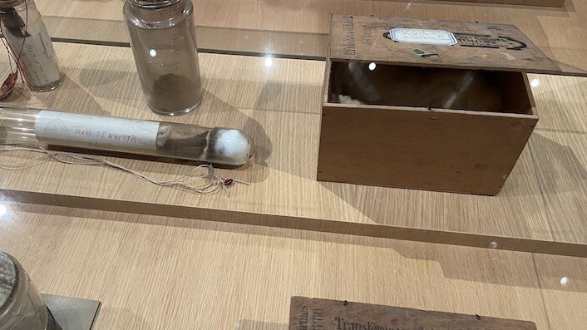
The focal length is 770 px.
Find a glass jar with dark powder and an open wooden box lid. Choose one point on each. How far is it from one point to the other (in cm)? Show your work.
Glass jar with dark powder: at (163, 42), depth ≈ 50.3 cm
Open wooden box lid: at (436, 44), depth ≈ 46.1 cm
Offset in the image plane ≈ 17.0 cm
Depth offset = 50.3 - 46.1 = 4.2 cm
Total distance = √(offset in the image plane² + depth offset²) = √(17.0² + 4.2²) = 17.5 cm
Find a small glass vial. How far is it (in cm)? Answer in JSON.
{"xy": [101, 134], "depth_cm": 50.3}
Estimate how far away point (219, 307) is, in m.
0.463
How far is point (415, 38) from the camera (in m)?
0.468
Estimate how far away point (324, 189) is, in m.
0.498
